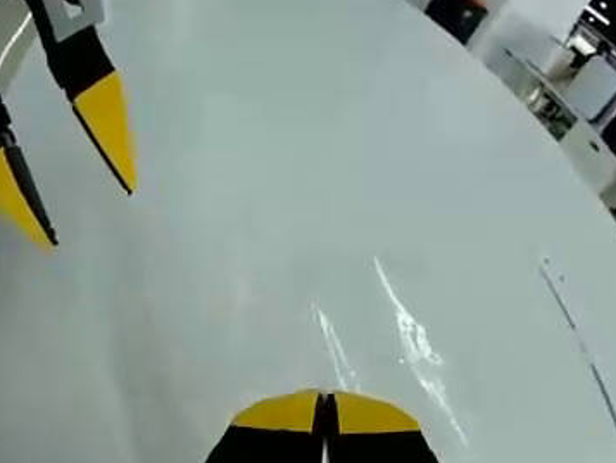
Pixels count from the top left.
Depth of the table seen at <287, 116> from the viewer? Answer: 371 mm
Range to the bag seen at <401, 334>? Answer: 259 mm
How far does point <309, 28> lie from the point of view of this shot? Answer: 575 mm
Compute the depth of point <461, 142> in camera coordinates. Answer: 520 mm
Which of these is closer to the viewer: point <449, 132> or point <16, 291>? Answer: Point <16, 291>
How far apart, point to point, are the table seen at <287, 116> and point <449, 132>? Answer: 292 mm
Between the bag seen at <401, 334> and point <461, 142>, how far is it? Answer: 378 mm
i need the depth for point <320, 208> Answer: 306 mm
